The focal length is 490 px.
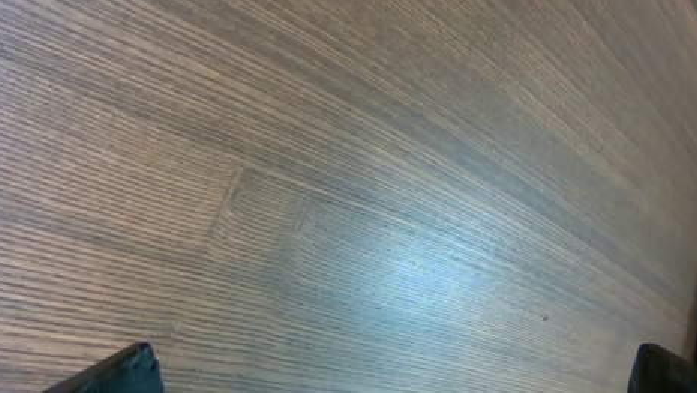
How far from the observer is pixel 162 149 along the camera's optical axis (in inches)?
8.00

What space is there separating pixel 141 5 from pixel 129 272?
0.104 meters

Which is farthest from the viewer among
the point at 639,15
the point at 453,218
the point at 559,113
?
the point at 639,15

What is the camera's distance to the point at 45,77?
0.595 feet

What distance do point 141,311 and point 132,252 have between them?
25 mm

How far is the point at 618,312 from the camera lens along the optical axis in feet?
1.313

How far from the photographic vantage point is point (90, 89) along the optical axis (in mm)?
188

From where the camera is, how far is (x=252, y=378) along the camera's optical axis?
0.785 feet

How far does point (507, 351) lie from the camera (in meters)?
0.331

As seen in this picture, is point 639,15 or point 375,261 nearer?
point 375,261

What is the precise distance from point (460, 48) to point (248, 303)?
6.94 inches

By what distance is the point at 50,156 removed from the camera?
0.186 meters

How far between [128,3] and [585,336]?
1.259ft

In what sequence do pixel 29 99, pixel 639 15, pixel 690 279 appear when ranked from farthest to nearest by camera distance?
pixel 690 279
pixel 639 15
pixel 29 99

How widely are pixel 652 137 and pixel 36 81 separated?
41.7cm

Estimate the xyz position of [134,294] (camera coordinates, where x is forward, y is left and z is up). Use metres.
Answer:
(0.207, 0.086, -0.040)

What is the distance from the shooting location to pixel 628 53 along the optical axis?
0.348m

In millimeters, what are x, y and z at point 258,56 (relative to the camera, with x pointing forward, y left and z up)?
(216, 38, 61)

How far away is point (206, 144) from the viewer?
0.211 meters

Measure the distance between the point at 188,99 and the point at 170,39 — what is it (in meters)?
0.024

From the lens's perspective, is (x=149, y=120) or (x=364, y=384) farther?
(x=364, y=384)

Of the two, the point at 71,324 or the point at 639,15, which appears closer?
the point at 71,324

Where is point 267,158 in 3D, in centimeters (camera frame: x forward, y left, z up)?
(22.5, 3.6, 1.7)
